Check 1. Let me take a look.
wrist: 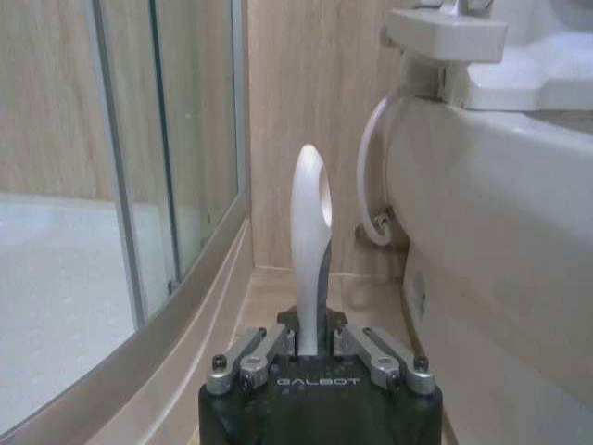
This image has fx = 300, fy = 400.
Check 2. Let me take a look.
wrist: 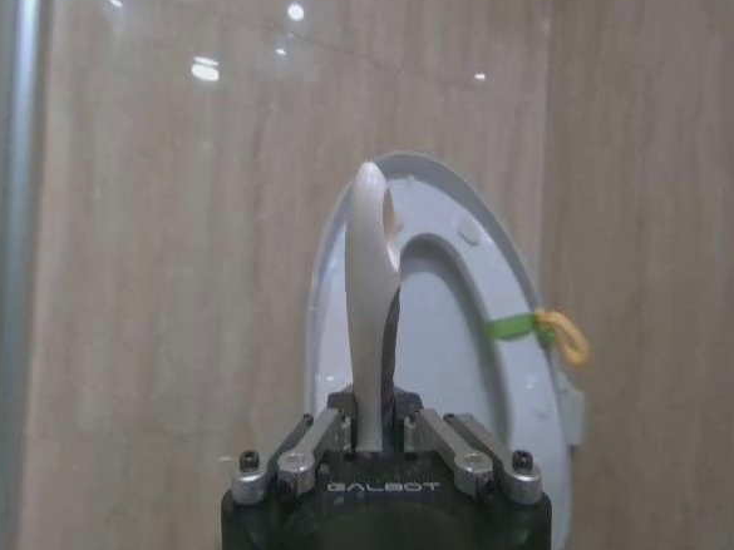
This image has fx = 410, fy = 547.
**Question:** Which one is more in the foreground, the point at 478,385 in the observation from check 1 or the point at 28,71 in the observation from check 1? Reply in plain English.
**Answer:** Looks like the point at 478,385 in the observation from check 1.

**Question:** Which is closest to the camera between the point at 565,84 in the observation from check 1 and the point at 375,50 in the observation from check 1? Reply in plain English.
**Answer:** The point at 565,84 in the observation from check 1, I think.

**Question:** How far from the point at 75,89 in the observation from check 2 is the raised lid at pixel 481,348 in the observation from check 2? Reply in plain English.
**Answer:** roughly 69.9 cm

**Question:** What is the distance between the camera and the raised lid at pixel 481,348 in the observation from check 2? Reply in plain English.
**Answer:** Around 59.4 cm.

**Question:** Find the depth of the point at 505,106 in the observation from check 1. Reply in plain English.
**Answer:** Its depth is about 39.8 cm.

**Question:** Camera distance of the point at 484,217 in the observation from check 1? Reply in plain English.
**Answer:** The camera is 37.7 cm from the point at 484,217 in the observation from check 1.

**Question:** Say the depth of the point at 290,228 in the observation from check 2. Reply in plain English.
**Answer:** 73.7 cm.

